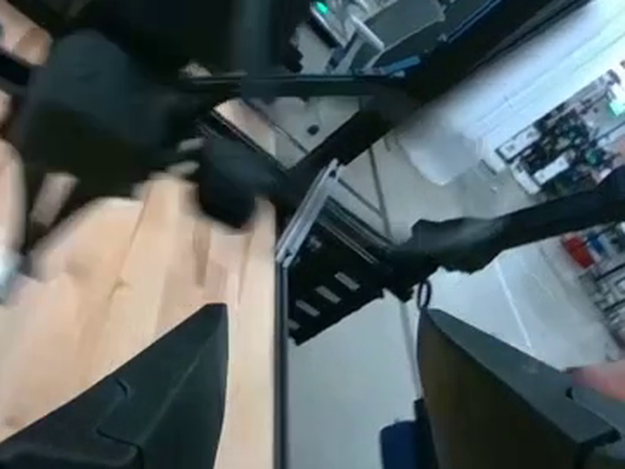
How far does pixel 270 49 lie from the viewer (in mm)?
193

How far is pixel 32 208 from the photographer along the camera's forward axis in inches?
11.10

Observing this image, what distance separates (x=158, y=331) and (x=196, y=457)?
42.4cm

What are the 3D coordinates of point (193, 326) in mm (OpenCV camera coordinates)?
(-21, 16, 96)

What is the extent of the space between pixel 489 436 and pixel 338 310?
2.701ft

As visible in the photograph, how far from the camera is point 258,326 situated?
23.68 inches

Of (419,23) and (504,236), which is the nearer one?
(504,236)

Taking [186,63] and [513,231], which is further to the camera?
[513,231]

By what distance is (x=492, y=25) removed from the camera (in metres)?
0.609

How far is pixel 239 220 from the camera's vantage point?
296 millimetres

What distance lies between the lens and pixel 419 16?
309.7cm

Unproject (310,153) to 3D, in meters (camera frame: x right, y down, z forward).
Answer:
(-0.004, -0.108, 0.751)

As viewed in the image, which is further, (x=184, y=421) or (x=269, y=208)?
(x=269, y=208)

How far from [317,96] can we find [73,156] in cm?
49.6

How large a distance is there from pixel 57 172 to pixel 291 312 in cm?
71.5

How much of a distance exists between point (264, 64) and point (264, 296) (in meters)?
0.467

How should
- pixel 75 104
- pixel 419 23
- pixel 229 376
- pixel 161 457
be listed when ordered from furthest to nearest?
1. pixel 419 23
2. pixel 229 376
3. pixel 75 104
4. pixel 161 457

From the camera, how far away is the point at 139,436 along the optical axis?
0.059 meters

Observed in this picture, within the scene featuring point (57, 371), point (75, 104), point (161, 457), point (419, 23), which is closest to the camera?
point (161, 457)

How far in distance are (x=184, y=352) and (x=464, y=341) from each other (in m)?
0.044

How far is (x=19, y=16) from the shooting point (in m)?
0.577

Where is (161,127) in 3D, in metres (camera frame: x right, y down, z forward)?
(-0.060, -0.043, 0.220)

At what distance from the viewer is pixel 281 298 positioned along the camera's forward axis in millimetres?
670
